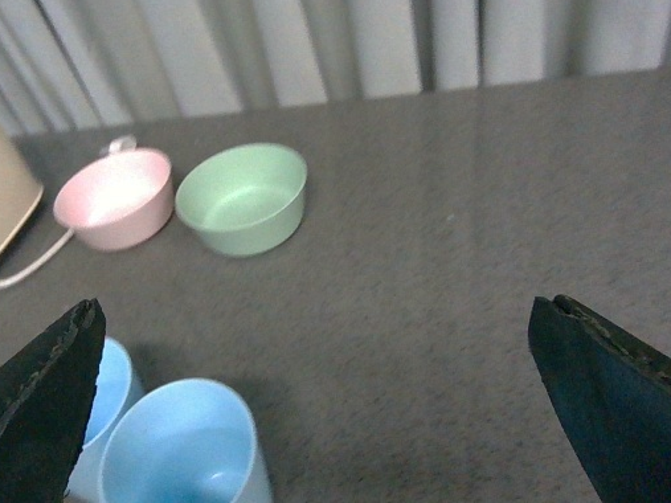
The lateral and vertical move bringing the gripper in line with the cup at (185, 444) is 4.9 cm to the left and 19.9 cm down.
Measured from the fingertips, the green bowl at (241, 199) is 41.0 cm away.
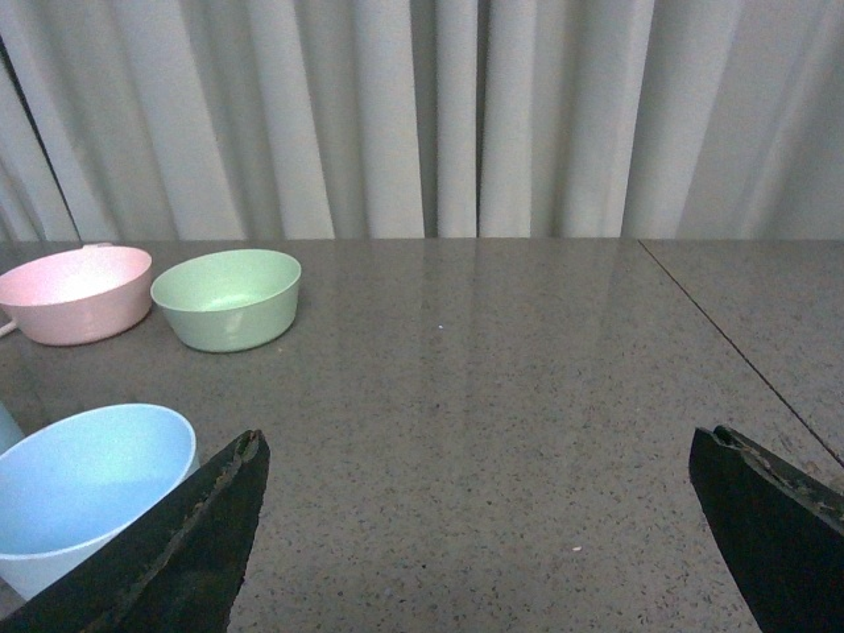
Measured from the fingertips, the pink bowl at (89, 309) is 40.7 cm away.
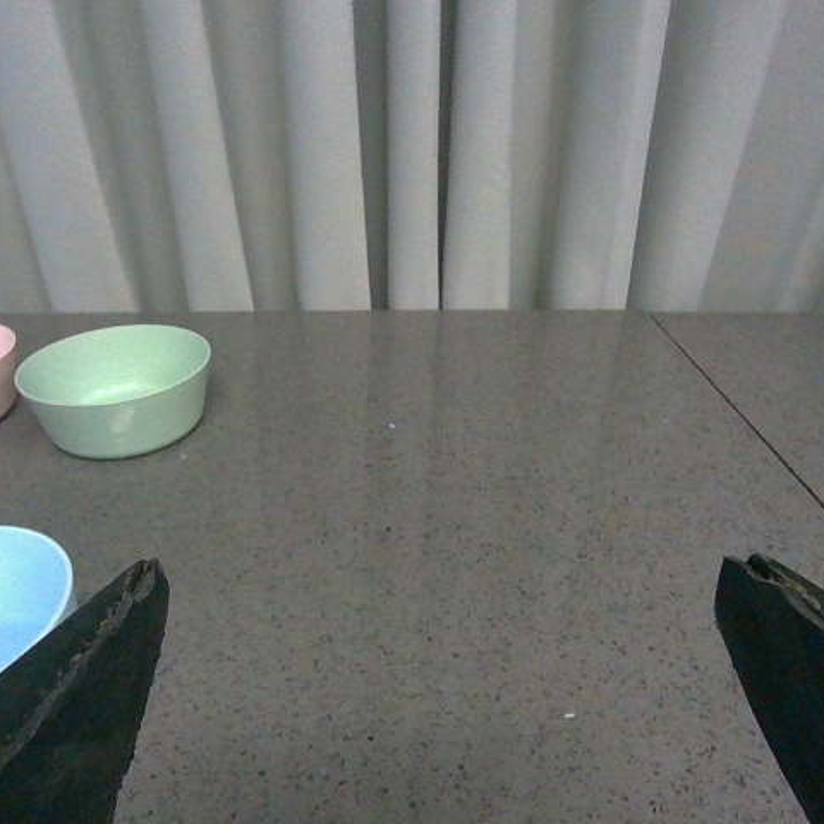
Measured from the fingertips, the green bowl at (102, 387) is 42.6 cm away.
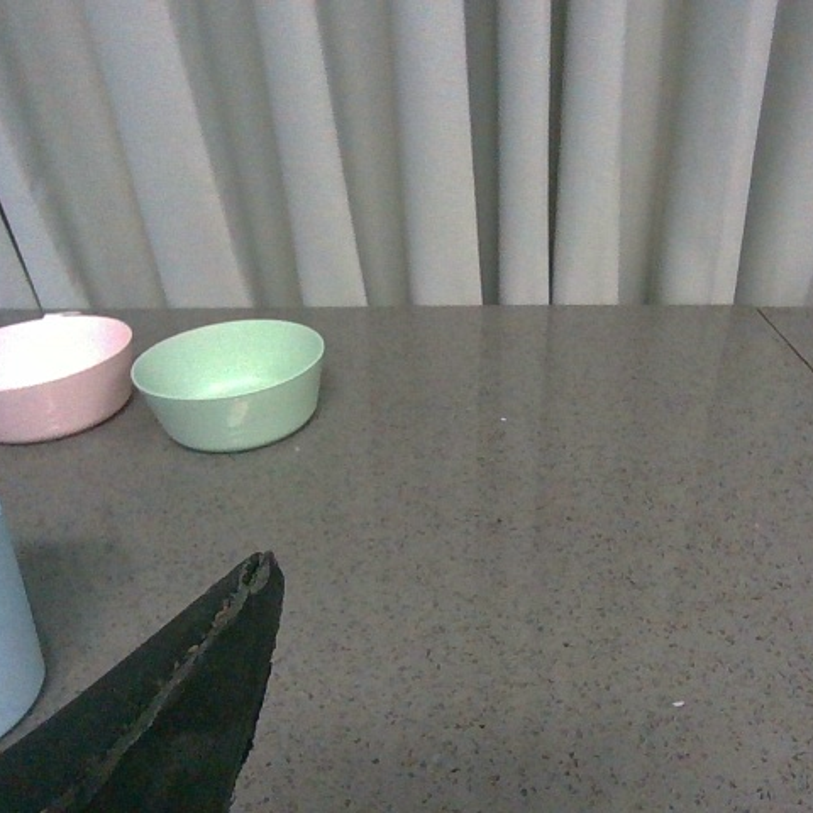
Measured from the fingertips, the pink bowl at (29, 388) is 40.3 cm away.
